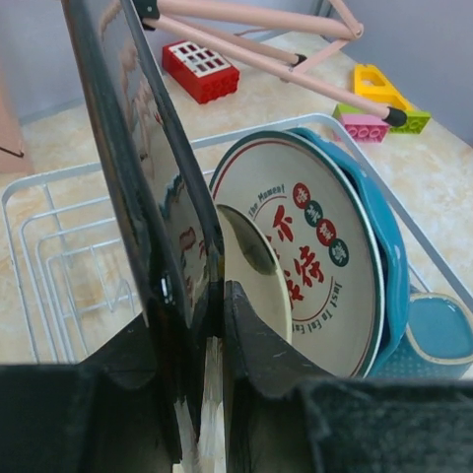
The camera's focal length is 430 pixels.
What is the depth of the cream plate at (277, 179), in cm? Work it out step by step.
Physical span ≈ 17.0 cm
Edges: (251, 134), (374, 358)
Span in the image = √((374 − 251)² + (358 − 134)²) = 256 px
Distance from the camera = focal length × physical span ÷ span in the image = 430 × 17.0 ÷ 256 = 28.6 cm
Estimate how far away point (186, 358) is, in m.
0.09
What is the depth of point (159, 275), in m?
0.09
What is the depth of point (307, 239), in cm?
29.7
